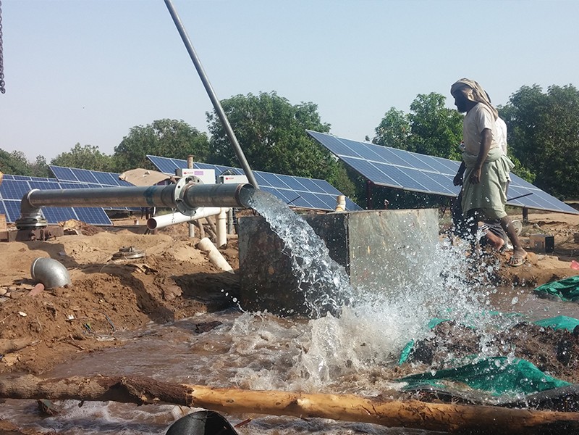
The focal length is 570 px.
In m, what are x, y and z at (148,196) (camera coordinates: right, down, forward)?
(-1.48, -0.22, 6.00)

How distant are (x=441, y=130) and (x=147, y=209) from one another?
565 inches

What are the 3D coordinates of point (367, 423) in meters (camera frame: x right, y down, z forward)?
(0.34, 0.89, 2.47)

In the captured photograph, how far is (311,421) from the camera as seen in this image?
2781 mm

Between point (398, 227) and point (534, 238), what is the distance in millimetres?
5682

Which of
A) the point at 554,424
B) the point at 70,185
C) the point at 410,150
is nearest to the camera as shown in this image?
the point at 554,424

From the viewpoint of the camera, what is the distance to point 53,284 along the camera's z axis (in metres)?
5.44

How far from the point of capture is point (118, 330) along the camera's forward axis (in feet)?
16.6

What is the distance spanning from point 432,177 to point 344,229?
9.58m

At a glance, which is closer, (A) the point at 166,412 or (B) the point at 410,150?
(A) the point at 166,412

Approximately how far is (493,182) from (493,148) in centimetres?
44

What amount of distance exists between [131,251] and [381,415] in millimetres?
5120

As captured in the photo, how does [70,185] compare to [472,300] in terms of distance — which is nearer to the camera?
[472,300]

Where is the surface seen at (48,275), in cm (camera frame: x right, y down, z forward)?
(-231, 56, 546)

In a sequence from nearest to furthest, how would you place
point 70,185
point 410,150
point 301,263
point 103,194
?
point 301,263
point 103,194
point 70,185
point 410,150

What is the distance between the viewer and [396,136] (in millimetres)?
27250

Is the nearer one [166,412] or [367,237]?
[166,412]

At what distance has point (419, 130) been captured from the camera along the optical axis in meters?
26.5

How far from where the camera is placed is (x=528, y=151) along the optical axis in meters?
31.7

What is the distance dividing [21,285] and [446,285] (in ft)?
14.3

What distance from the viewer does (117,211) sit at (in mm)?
22250

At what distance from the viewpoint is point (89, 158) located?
44.1 meters

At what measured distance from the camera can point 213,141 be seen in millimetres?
33219
